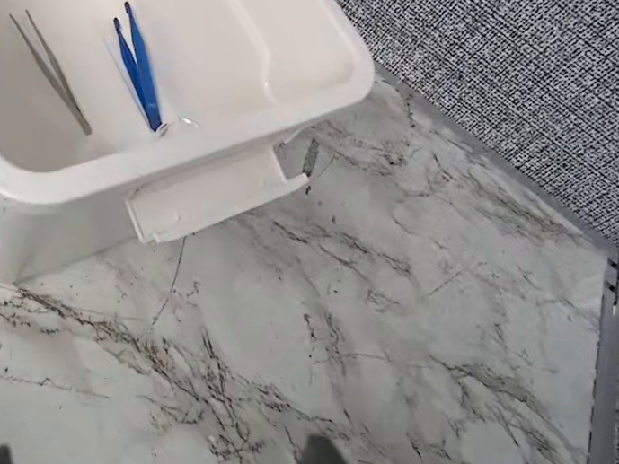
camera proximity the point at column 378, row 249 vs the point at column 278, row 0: The point at column 278, row 0
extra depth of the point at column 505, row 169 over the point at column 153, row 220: 400 millimeters
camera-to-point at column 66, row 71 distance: 438 millimeters
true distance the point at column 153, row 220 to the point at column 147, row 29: 256 millimeters
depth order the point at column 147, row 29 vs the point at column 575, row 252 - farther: The point at column 575, row 252
